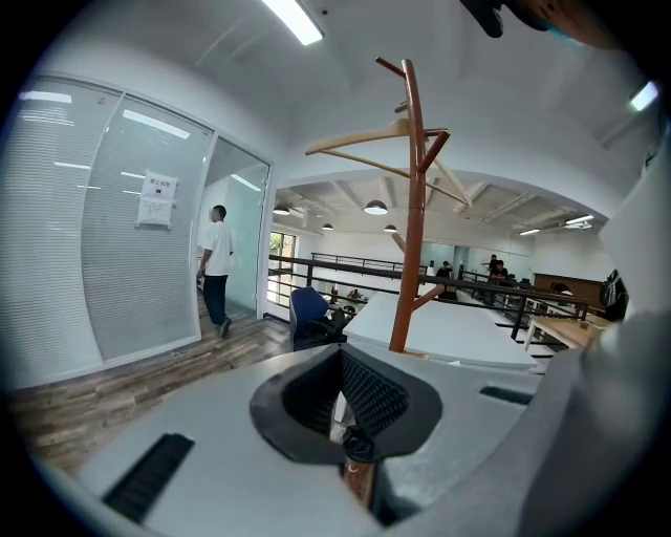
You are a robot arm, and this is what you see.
**Question:** Of the two, point x=191, y=248 and point x=218, y=185, which one is farther back?
**Answer:** Probably point x=218, y=185.

**Question:** Which would the camera see as farther away: point x=453, y=329 or point x=235, y=254?
**Answer:** Point x=235, y=254 is the more distant one.

**Question:** Depth to point x=438, y=164, please. (in centimeters) Roughly is fine.
**Answer:** Close to 32 cm.

**Question:** Depth check: which is nearer the camera, point x=204, y=158 or point x=342, y=171?
**Answer:** Point x=204, y=158 sits closer.

**Question:** Compute the norm of the vector from point x=218, y=185 to point x=438, y=164. (in centimeters) Roughly is fine.
**Answer:** My estimate is 244 cm.

**Question:** Please give distance of point x=453, y=329 from point x=191, y=248. (in centimeters) Roughly is fine.
**Answer:** roughly 237 cm

